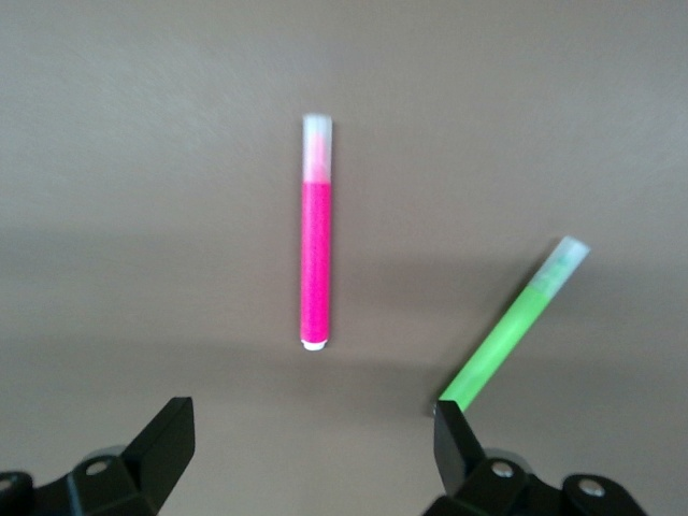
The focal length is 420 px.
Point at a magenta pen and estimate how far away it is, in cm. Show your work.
Location: (316, 194)
Endpoints: (314, 349), (317, 114)
Span in the image = sqrt((317 - 314)^2 + (349 - 114)^2) = 235 px
Actual span: about 13.7 cm
Distance = focal length * actual span / span in the image = 420 * 13.7 / 235 = 24.5 cm
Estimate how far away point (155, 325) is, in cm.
26.0
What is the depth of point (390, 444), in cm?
27.0
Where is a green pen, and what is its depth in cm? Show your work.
Location: (570, 253)
Endpoints: (504, 315), (525, 331)
Span in the image = sqrt((525 - 504)^2 + (331 - 315)^2) = 26 px
Actual span: about 1.5 cm
Distance = focal length * actual span / span in the image = 420 * 1.5 / 26 = 24.2 cm
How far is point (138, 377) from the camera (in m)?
0.267
